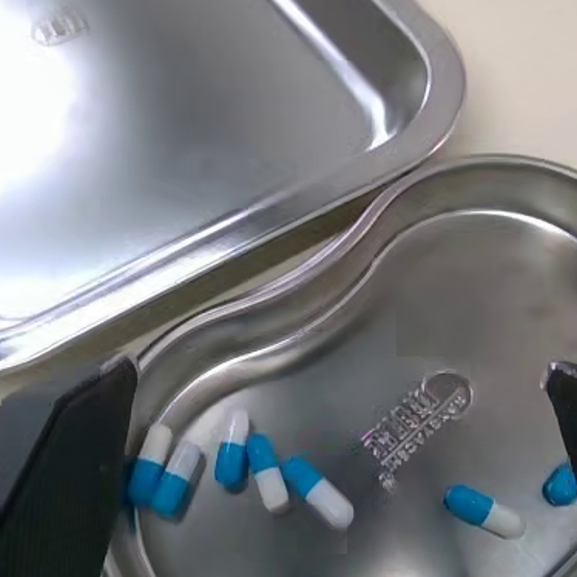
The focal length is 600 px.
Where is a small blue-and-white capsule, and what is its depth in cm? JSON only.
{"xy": [474, 508], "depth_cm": 15.8}
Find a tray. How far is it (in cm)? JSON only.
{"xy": [491, 269], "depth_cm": 18.9}
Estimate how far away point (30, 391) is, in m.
0.075
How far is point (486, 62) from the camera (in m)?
0.226
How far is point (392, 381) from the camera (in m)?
0.177
